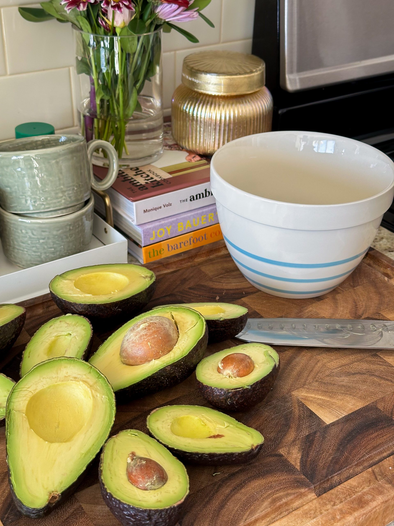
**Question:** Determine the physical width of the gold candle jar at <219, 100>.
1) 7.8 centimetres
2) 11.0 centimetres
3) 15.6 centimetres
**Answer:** 3

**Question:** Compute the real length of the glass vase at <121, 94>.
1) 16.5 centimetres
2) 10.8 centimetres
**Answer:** 1

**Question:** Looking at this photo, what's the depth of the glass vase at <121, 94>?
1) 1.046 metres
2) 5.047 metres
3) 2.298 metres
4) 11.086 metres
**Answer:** 1

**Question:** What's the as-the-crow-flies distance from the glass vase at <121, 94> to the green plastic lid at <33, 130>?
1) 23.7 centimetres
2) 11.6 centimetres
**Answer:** 2

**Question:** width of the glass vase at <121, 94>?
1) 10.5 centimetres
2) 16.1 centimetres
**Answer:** 1

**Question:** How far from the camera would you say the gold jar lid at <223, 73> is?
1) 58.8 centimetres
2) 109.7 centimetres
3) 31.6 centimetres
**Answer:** 2

